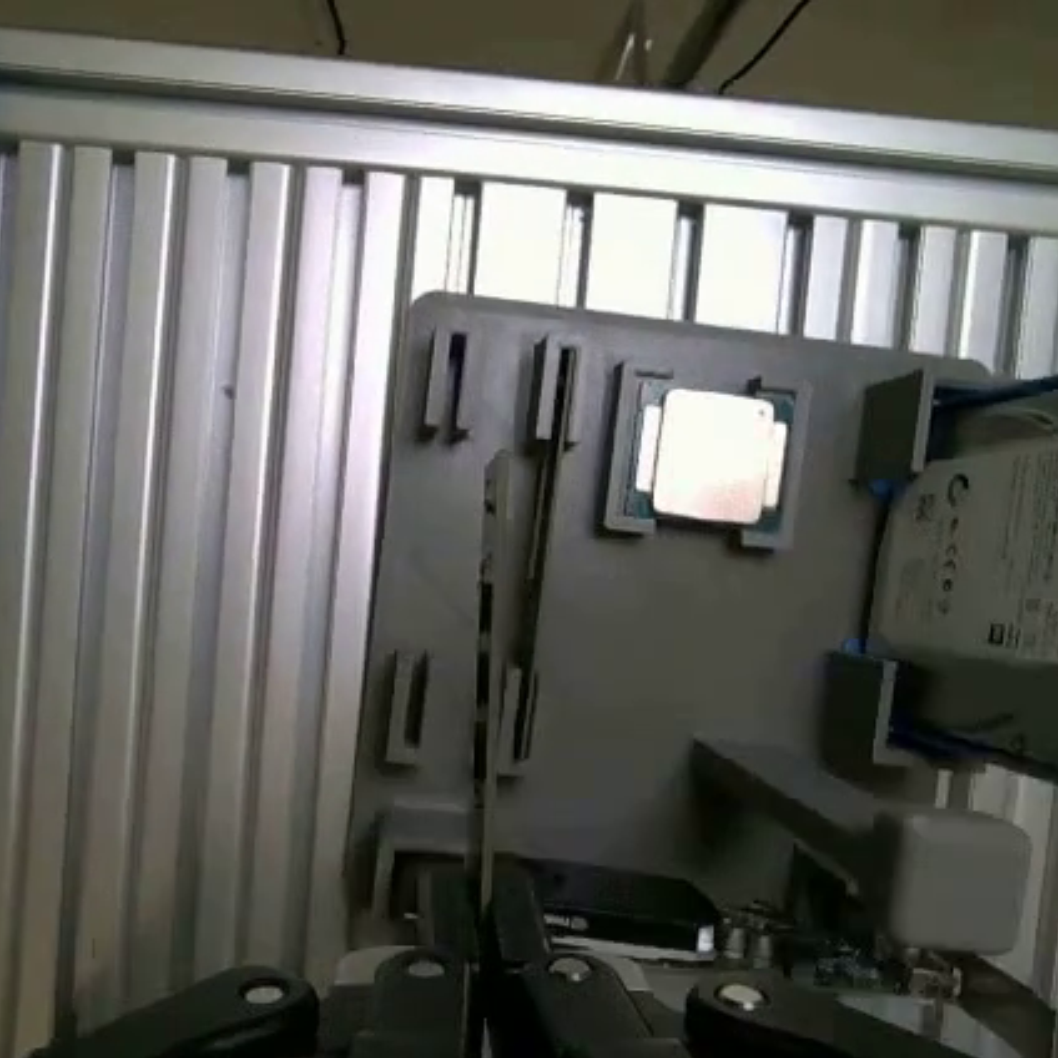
The camera sees the silver processor chip at pixel (712,447) at a depth of 0.326 m.
To fit around the silver processor chip at pixel (712,447), the fingers should spread 0.049 m.
